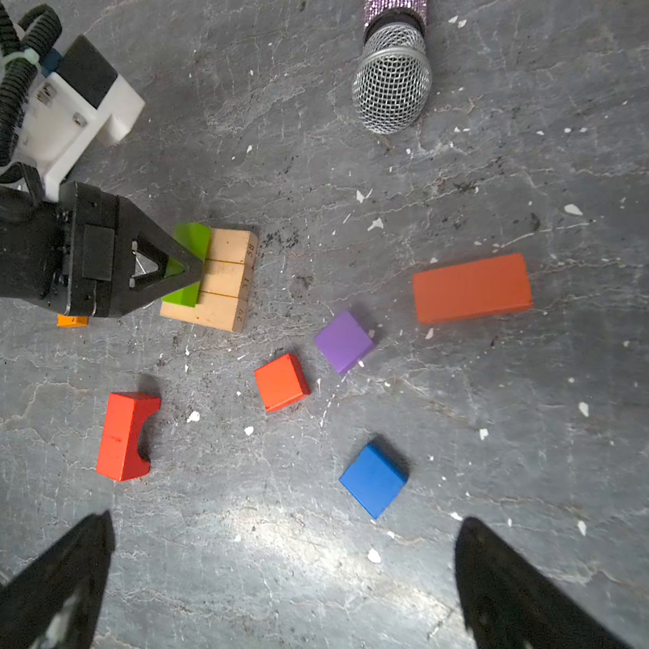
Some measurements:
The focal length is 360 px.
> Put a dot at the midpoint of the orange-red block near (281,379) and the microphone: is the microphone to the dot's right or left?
right
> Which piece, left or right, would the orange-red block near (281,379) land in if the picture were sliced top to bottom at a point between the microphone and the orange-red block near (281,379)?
left
